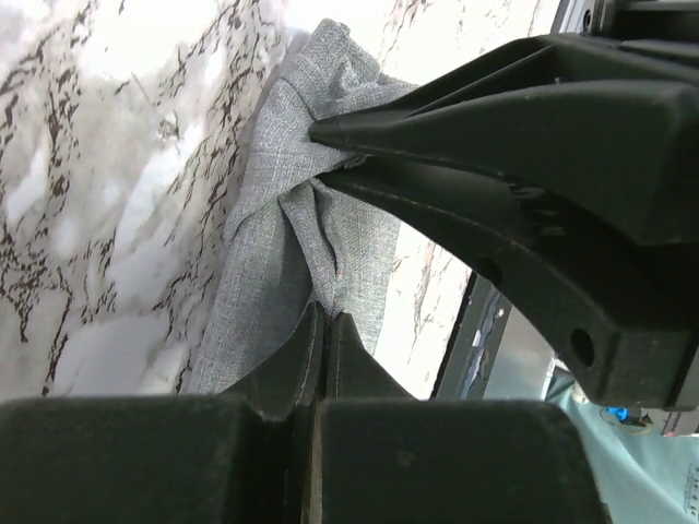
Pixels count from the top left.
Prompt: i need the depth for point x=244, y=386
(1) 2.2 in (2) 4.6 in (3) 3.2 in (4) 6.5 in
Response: 3

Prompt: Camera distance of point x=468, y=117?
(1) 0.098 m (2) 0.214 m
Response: 1

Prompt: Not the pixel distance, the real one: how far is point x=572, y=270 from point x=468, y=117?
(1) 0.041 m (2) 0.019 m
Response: 1

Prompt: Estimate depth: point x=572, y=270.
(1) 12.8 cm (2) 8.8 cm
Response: 2

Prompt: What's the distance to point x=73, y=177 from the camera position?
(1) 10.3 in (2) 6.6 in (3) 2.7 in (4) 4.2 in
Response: 4

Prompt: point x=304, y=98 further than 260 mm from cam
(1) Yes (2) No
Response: 2

